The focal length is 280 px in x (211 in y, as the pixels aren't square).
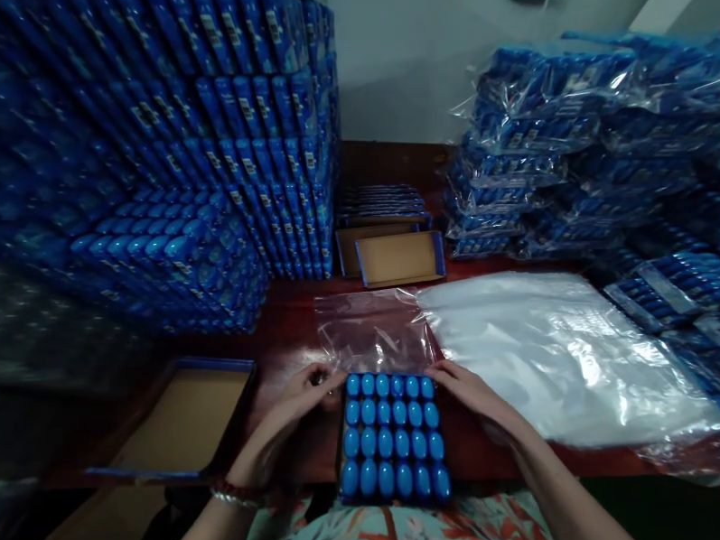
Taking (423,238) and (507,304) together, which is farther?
(423,238)

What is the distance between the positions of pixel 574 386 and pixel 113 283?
65.9 centimetres

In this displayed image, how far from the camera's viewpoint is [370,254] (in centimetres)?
59.6

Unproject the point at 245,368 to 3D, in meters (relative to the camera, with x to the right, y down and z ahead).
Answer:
(-0.174, 0.200, 0.428)

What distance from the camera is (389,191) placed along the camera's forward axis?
667 millimetres

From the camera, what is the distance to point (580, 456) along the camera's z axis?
14.38 inches

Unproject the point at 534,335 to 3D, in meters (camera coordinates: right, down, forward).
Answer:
(0.302, 0.150, 0.486)

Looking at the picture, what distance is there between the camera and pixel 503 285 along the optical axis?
0.563m

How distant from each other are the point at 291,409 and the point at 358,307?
0.261 metres

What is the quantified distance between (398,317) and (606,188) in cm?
44.1

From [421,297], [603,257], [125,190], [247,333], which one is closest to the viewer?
[125,190]

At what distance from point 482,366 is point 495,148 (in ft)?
1.476

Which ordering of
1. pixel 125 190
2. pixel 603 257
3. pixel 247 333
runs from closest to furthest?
pixel 125 190, pixel 247 333, pixel 603 257

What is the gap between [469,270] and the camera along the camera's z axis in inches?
25.56

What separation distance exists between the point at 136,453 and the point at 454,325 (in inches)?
19.77

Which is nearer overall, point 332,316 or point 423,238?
point 332,316

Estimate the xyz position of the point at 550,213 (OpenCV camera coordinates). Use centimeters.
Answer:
(38.2, -15.0, 57.1)

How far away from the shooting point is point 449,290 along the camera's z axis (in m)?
0.564

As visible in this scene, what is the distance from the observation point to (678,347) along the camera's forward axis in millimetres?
465

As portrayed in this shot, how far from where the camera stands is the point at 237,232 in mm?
428

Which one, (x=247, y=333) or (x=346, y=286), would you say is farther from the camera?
(x=346, y=286)

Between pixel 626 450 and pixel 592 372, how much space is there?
125mm

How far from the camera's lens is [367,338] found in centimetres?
49.1
